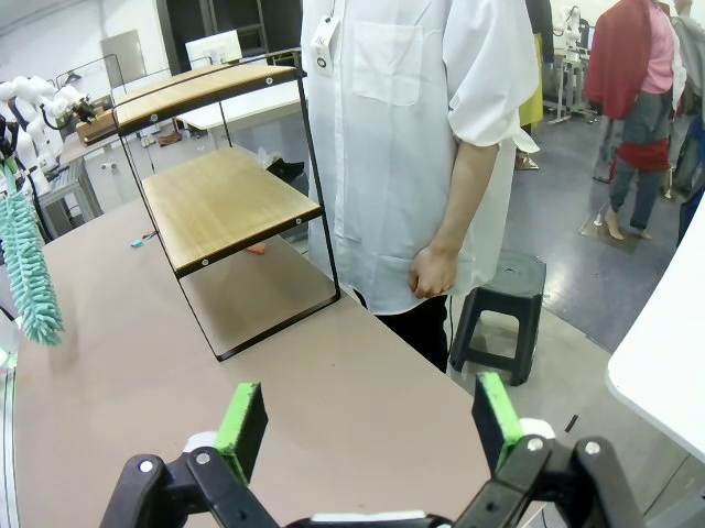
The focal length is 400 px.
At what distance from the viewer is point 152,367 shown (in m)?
0.529

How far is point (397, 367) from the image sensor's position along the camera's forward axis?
0.493 meters

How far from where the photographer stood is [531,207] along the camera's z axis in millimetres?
2434

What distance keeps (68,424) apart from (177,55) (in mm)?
7032

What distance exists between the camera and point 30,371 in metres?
0.533

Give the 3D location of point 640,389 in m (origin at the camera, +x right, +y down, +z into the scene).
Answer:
(0.362, 0.147, 0.392)

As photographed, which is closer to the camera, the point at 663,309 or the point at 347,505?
the point at 347,505

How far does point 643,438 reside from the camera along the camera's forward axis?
107.0 cm

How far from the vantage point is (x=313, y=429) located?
43.4 centimetres

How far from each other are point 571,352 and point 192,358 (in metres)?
1.495

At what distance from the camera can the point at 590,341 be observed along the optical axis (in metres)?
1.498

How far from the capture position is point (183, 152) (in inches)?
177.23

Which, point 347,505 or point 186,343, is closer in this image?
point 347,505

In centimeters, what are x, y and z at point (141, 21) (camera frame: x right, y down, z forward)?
(-342.0, -408.3, 485.5)

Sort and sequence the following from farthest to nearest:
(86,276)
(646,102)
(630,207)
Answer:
1. (630,207)
2. (646,102)
3. (86,276)

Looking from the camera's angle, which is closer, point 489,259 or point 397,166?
point 397,166

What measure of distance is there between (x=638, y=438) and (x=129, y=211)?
1836 millimetres

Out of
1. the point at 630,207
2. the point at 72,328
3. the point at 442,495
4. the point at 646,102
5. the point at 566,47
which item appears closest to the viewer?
the point at 442,495

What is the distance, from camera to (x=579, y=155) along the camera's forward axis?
3.072m

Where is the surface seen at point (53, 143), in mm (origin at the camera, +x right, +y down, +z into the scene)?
(-2370, -1029, 2387)

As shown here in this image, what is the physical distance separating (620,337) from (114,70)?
7011 millimetres

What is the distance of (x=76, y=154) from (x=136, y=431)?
2123 mm

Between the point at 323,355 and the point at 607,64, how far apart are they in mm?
2076
